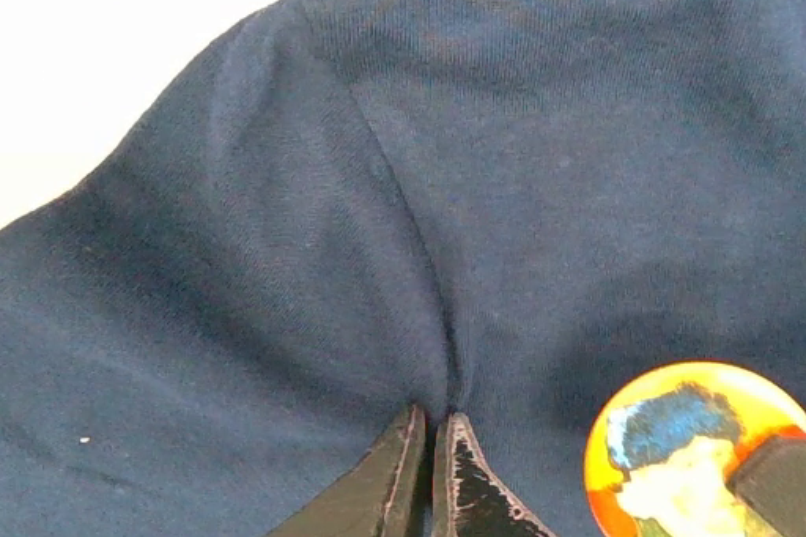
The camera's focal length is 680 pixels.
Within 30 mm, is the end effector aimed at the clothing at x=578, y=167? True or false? false
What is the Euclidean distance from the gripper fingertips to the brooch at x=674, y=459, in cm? It's 5.1 cm.
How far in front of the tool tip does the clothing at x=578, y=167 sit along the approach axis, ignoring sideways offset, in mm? Roughly 23 mm.
